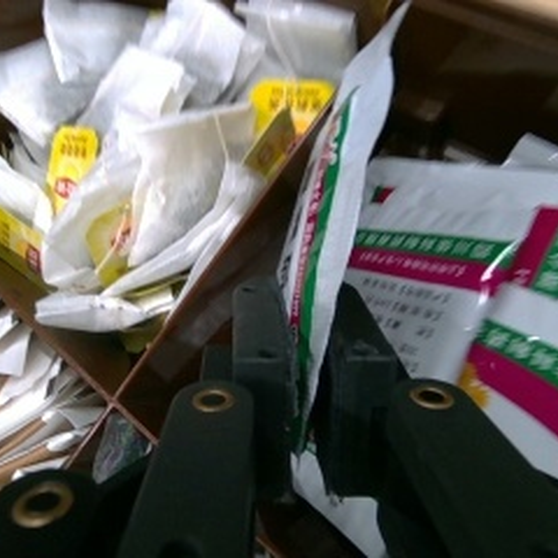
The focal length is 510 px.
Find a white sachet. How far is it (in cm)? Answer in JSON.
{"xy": [89, 29], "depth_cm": 17.9}
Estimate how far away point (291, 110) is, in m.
0.148
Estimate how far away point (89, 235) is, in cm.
14.3
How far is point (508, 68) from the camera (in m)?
0.124
